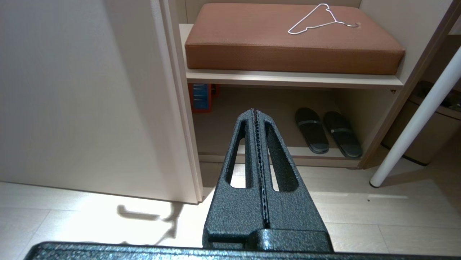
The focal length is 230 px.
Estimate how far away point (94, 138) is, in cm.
70.7
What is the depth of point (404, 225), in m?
0.842
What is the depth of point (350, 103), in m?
1.071
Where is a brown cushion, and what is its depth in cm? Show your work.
Pixel: (287, 40)
Opposite edges: (188, 35), (397, 41)
Size in pixels = sqrt((397 - 188)^2 + (41 - 35)^2) = 209 px
Real size ≈ 67.9 cm
Depth = focal length * real size / size in pixels = 230 * 67.9 / 209 = 74.7 cm
